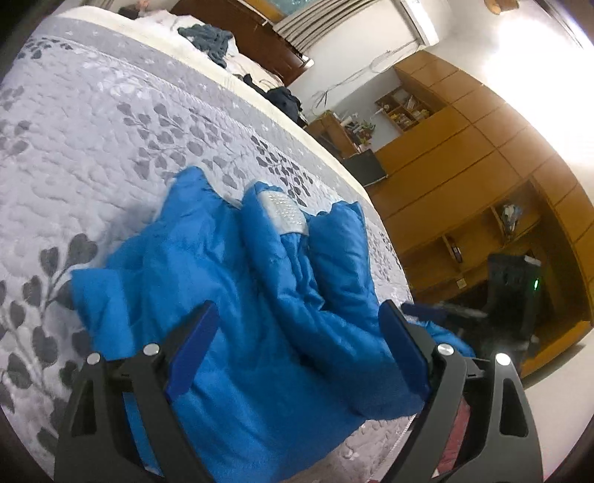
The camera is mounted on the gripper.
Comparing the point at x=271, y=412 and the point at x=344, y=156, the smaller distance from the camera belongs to the point at x=271, y=412.
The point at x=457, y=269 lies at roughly 1.61m from the camera.
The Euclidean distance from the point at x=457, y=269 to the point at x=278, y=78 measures 2.69m.
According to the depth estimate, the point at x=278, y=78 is 2.10m from the camera.
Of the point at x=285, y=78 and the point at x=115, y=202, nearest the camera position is the point at x=115, y=202.
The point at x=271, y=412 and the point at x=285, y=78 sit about 2.98m from each other.
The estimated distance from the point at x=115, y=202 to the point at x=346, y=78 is 3.31m.
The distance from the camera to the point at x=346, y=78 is 2.46m.
